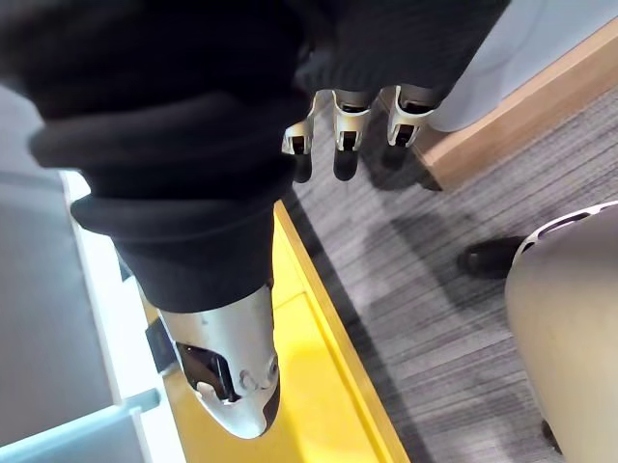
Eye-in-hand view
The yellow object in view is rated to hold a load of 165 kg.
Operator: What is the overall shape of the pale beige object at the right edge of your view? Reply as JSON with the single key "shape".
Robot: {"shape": "rounded"}
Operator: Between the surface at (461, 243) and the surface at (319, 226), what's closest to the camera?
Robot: the surface at (461, 243)
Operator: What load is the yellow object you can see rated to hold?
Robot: The yellow object is rated to hold 165 kg.
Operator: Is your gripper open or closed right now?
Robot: Your gripper looks open, with its fingers spread apart.
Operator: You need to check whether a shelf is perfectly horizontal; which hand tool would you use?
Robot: A spirit level would show whether the shelf is horizontal.
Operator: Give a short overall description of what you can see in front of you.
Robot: Black and silver mechanical fingers reach in from the top and left, over a grey streaked surface. A bright yellow object with a long straight edge lies towards the bottom, and a pale beige object is at the right. A brown, wood-coloured edge is visible at the upper right.
